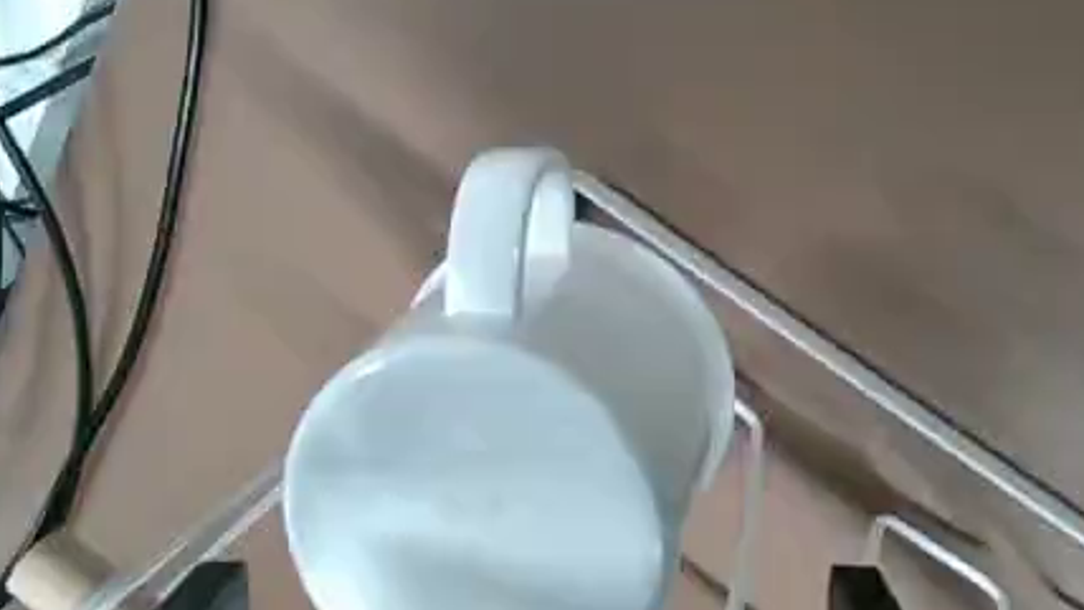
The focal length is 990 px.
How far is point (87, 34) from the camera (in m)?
0.364
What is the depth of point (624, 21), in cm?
29.4
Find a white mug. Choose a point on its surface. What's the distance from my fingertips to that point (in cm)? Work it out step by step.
Where the fingertips would meet: pixel (544, 580), depth ~ 15.6 cm
White mug: pixel (505, 489), depth ~ 15.3 cm
Ahead = object depth - fingertip depth = 15.3 - 15.6 = -0.3 cm
Right of the fingertips ~ -0.6 cm
Down from the fingertips ~ -1.5 cm
Total distance = sqrt(ahead**2 + right**2 + down**2) = sqrt((-0.3)**2 + (-0.6)**2 + (-1.5)**2) = 1.6 cm
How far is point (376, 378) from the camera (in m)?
0.153
